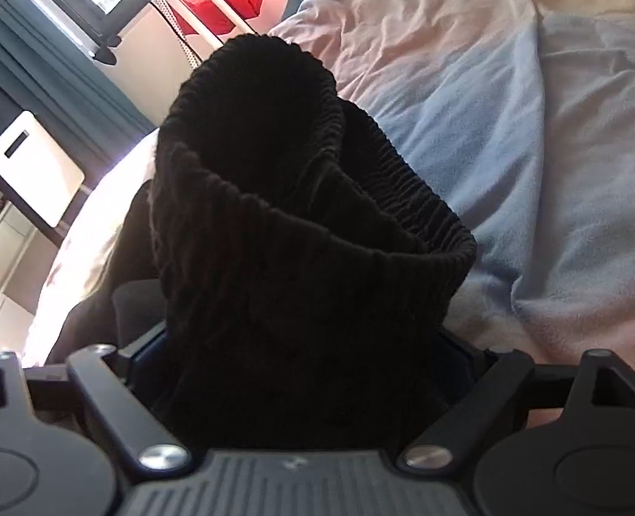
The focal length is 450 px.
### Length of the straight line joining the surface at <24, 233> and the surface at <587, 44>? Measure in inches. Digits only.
71.6

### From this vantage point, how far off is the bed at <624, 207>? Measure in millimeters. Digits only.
179

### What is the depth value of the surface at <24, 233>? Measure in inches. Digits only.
59.0

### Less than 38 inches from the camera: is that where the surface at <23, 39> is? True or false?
false

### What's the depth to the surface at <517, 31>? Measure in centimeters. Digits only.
31.3

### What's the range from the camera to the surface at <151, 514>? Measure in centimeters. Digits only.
4.7

